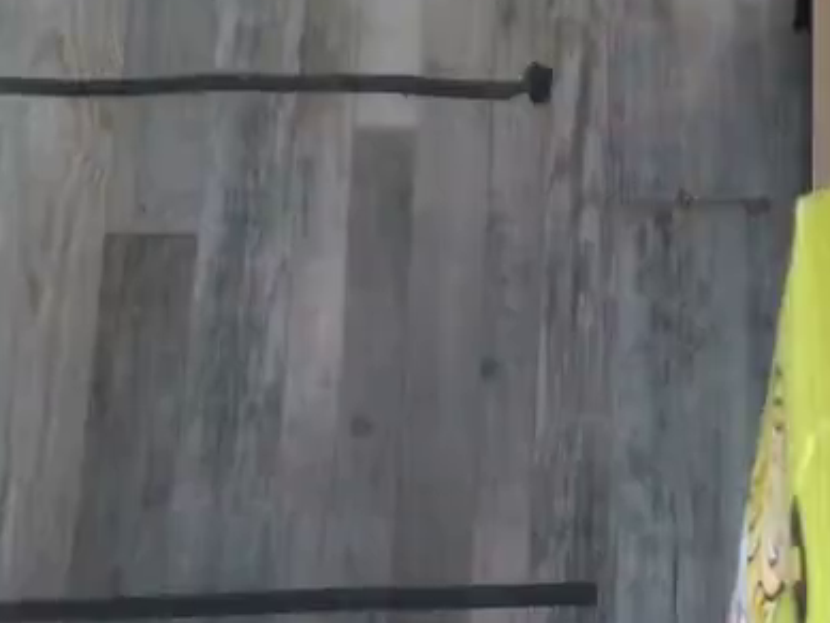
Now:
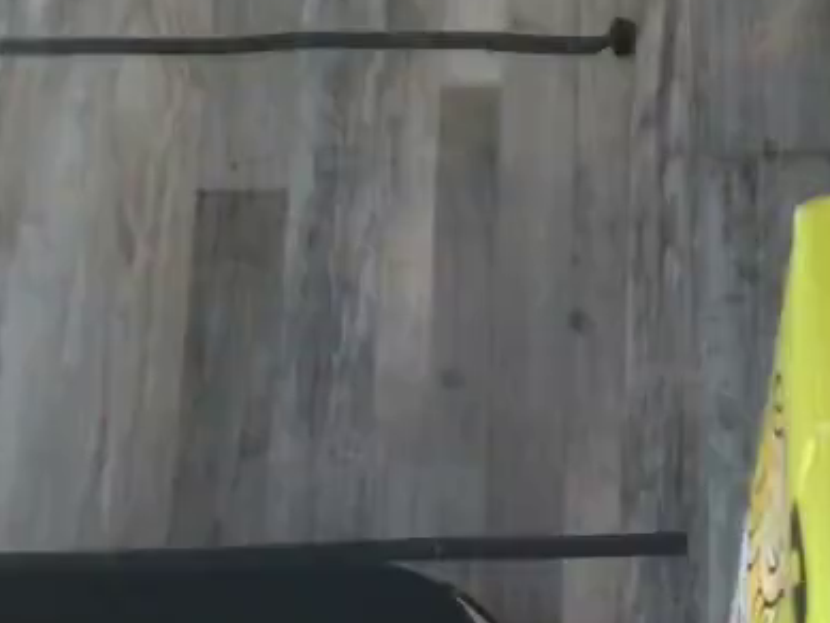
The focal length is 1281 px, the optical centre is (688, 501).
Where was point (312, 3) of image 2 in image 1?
[226, 44]
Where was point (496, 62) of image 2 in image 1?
[411, 106]
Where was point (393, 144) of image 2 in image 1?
[305, 187]
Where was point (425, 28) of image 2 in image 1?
[340, 71]
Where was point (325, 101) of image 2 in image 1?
[236, 144]
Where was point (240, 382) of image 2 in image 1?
[144, 429]
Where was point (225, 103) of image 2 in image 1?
[134, 145]
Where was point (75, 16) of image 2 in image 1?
out of view
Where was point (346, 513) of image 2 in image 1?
[251, 562]
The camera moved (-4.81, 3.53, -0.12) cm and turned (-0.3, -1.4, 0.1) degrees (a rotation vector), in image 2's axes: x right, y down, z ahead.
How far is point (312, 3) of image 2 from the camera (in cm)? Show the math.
Match in image 1: (226, 44)
Lens distortion: small
Without the rotation = (226, 44) rotated by (0.3, 1.4, -0.1) degrees = (259, 41)
Disparity in x = 259 − 312 = -53 px
Pixels from centre = 259 − 688 = -429 px
Depth = (focal length × move right − pixels from centre × move ahead) ÷ disparity = (1281 × (-4.81) − (-429) × (-0.12)) ÷ (-53) = (-6161.61 − 51.48) ÷ (-53) = -6213.09 ÷ (-53) = 117.2 cm
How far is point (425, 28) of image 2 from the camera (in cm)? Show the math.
Match in image 1: (340, 71)
Lens distortion: small
Without the rotation = (340, 71) rotated by (0.3, 1.4, -0.1) degrees = (372, 67)
Disparity in x = 372 − 425 = -53 px
Pixels from centre = 372 − 688 = -316 px
Depth = (focal length × move right − pixels from centre × move ahead) ÷ disparity = (1281 × (-4.81) − (-316) × (-0.12)) ÷ (-53) = (-6161.61 − 37.92) ÷ (-53) = -6199.53 ÷ (-53) = 117.0 cm
